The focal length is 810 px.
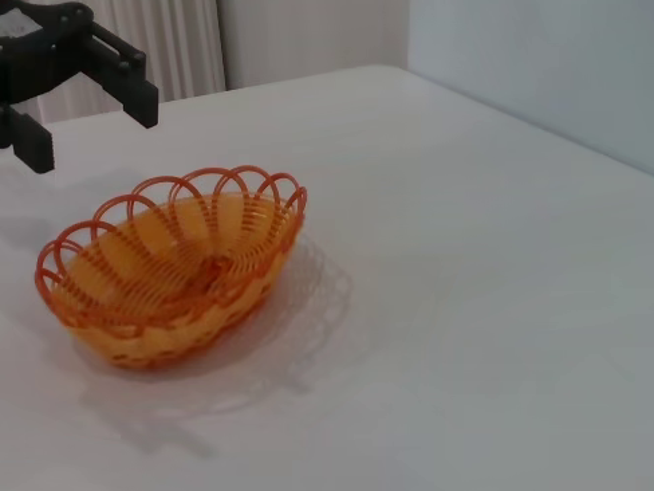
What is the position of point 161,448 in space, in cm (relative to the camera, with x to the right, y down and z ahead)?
(-7.0, 8.6, 34.4)

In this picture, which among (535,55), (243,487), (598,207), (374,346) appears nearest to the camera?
(243,487)

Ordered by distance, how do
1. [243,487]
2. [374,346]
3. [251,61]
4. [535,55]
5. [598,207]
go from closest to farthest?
[243,487]
[374,346]
[598,207]
[535,55]
[251,61]

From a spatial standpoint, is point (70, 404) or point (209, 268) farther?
point (209, 268)

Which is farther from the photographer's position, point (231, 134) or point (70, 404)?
point (231, 134)

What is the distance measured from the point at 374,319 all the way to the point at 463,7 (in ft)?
1.349

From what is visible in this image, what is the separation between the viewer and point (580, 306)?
42.8 centimetres

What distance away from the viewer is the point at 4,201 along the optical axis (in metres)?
0.578

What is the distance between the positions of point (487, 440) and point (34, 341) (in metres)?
0.234

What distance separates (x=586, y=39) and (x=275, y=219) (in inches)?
11.98

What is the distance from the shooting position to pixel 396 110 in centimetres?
71.8

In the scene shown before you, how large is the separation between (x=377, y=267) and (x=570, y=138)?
259 mm

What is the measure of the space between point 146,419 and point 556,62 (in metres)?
0.443

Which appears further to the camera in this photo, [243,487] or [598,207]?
[598,207]

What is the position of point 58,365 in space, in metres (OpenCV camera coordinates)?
(-0.133, 0.059, 0.400)

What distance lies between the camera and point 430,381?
1.235ft

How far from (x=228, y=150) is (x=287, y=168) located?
64 mm

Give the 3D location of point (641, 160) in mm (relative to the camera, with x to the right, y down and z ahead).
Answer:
(223, -61, 588)

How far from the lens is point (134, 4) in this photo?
1.708 metres

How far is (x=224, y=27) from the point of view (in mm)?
1857

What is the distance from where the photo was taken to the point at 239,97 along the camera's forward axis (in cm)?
77.1

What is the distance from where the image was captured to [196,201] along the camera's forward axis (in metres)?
0.475

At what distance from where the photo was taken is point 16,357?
40.7 centimetres
